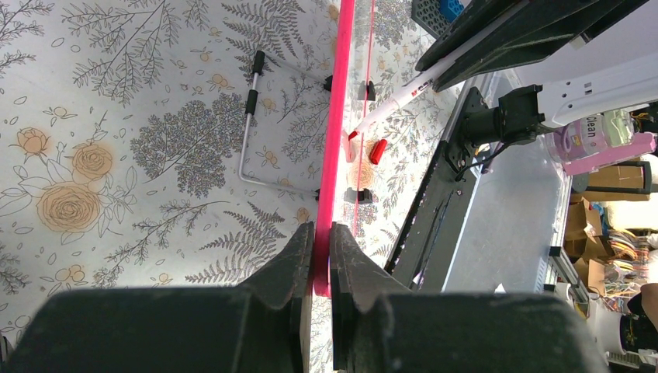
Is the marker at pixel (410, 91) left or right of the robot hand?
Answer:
right
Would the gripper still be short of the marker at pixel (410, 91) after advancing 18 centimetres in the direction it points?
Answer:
nope
